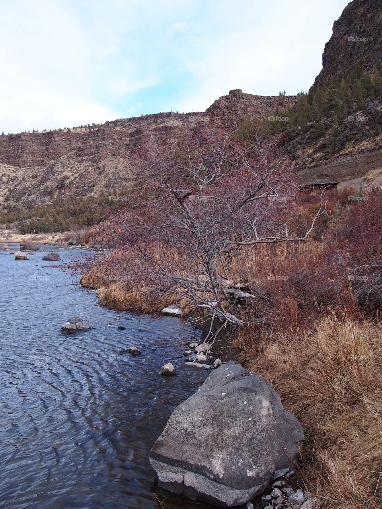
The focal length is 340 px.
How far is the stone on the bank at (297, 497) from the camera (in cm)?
276.4
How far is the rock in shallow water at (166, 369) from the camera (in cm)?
566.8
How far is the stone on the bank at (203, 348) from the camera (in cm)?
639.1
